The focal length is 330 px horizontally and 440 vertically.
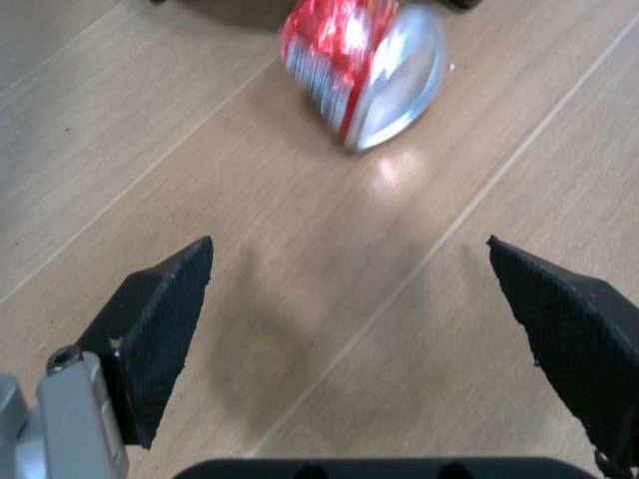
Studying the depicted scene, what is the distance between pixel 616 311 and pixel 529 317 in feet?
0.081

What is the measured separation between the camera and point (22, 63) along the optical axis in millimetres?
263

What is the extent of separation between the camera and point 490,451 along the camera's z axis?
0.438ft

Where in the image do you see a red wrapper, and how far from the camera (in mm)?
(363,66), 161 mm

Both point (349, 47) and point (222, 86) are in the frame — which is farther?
point (222, 86)

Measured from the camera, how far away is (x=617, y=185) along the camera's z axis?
0.162m

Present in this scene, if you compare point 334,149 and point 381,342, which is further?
point 334,149

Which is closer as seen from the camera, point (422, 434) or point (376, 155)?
point (422, 434)

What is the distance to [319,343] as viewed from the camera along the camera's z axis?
157 mm

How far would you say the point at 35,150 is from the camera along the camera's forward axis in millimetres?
228

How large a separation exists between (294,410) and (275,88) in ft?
0.499

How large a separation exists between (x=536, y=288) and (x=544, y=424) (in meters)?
0.068

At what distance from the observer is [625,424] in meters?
0.070

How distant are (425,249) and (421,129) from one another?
5.9 centimetres

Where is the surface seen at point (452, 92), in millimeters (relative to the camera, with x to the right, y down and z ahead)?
(83, -69, 195)

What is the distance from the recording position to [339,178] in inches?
7.31

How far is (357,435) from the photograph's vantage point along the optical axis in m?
0.142

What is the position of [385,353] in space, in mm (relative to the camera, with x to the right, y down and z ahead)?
(33, 39, 151)
